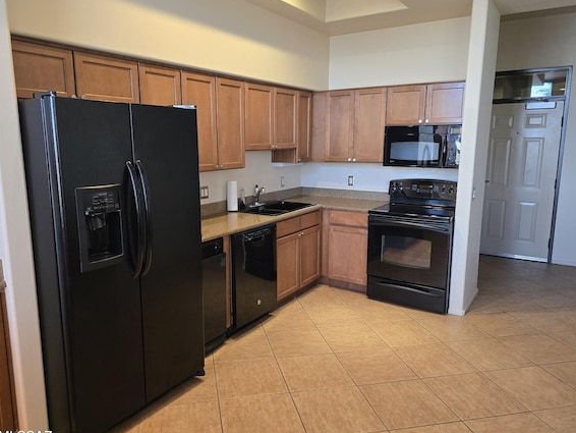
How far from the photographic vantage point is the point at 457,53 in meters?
3.99

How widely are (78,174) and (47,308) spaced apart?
0.70m

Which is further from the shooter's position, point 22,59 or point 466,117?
point 466,117

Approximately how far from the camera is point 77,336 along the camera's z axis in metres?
1.97

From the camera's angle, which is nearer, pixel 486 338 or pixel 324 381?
pixel 324 381

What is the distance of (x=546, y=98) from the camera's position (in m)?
5.14

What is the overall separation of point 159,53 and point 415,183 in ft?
9.10

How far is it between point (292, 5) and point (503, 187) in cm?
372

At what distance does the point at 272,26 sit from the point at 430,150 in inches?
75.3

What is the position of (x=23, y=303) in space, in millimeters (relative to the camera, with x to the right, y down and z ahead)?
(-1291, 423, 1987)

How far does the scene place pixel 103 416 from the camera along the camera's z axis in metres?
2.13

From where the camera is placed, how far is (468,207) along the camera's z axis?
3610 millimetres

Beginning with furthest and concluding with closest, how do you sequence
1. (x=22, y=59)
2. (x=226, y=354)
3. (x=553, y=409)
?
(x=226, y=354) > (x=553, y=409) > (x=22, y=59)

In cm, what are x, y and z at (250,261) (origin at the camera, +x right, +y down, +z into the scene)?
(-30, 36, 333)

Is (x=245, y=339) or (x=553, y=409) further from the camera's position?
(x=245, y=339)

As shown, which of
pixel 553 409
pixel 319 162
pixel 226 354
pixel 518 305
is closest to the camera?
pixel 553 409

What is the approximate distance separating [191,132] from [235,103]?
1134 mm

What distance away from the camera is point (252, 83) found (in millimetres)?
3710

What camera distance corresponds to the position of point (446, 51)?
13.2 feet

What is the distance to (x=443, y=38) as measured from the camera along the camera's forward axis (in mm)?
4040

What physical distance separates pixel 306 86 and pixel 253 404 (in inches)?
123

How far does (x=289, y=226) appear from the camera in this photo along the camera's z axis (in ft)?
12.6

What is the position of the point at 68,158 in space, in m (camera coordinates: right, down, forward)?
(-1.00, -0.27, 1.86)
